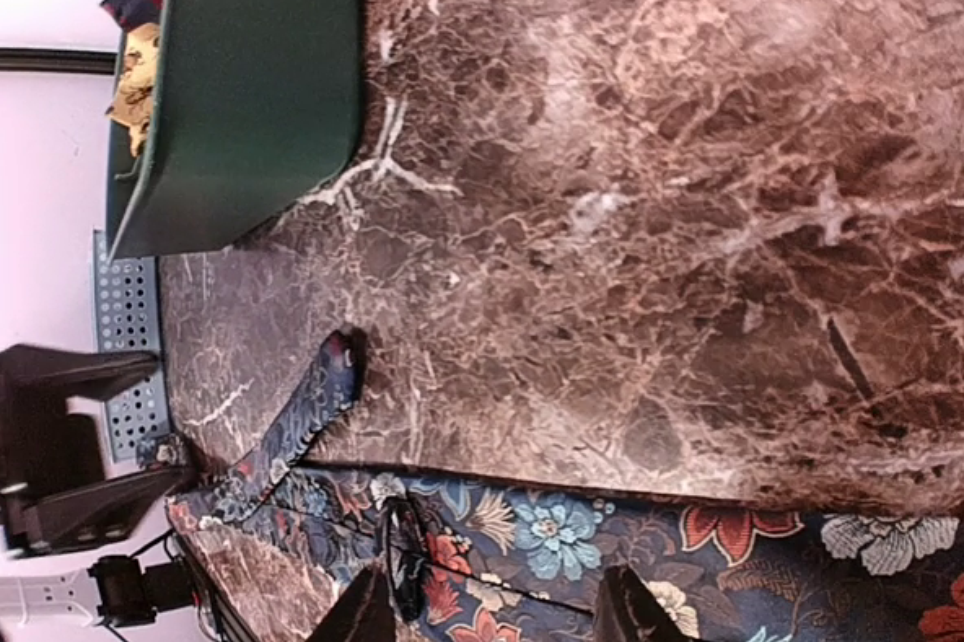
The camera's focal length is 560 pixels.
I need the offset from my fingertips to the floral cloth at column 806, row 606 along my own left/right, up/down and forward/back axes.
right 6.3 cm, down 0.5 cm, back 0.7 cm
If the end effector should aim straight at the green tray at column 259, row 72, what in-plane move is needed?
left 8.1 cm, up 8.8 cm
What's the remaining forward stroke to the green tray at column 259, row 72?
12.6 cm
